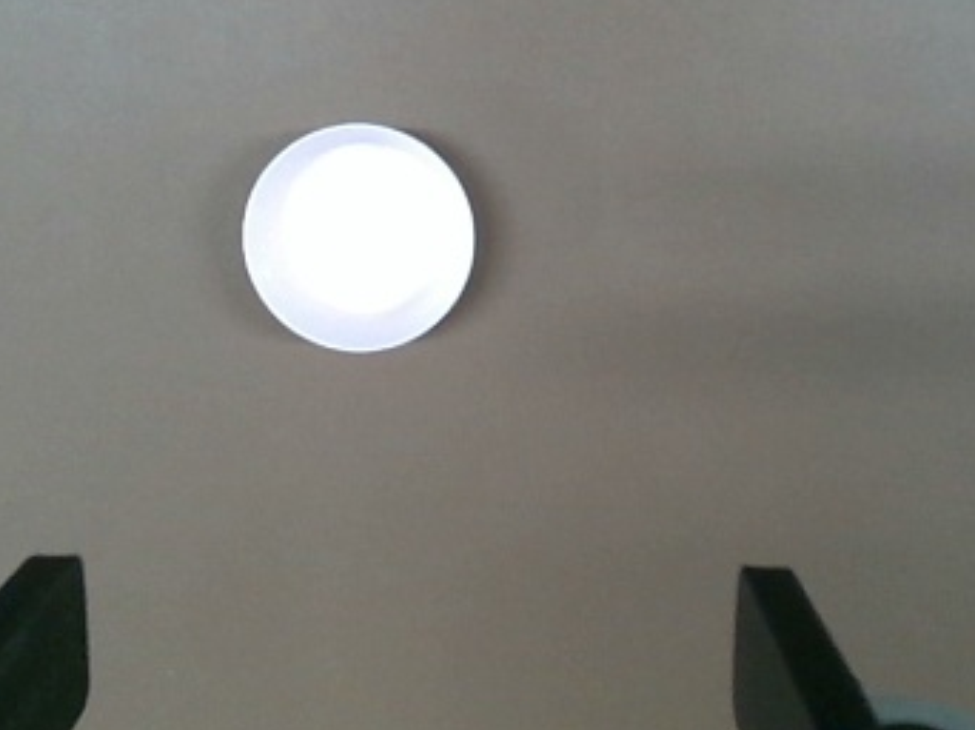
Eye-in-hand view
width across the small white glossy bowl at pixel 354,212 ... 4.8 inches
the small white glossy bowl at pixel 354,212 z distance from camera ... 24.0 inches
